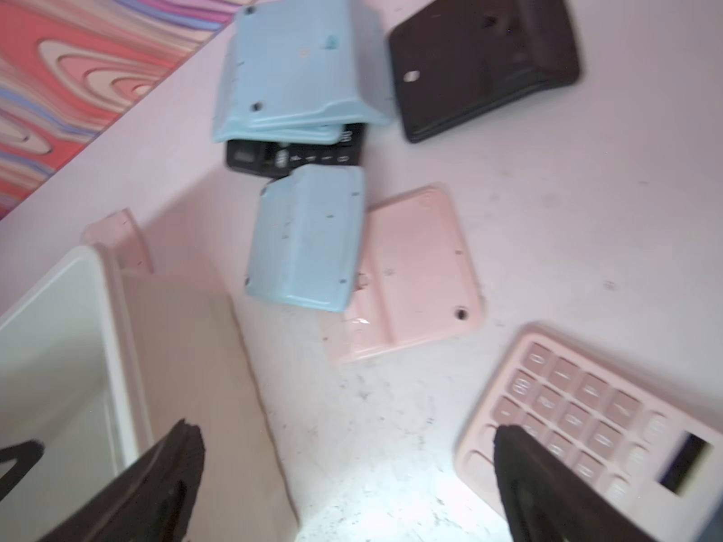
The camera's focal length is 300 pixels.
Where along the depth axis is point x=406, y=446, counting from the camera (centimeters)? Number only. Answer: 26.2
I'd like the distance from the camera to point x=641, y=142. Measure in centimeters. Number only. Answer: 23.1
Report the depth value at point x=707, y=101. Measure in centimeters. Number only. Answer: 22.0
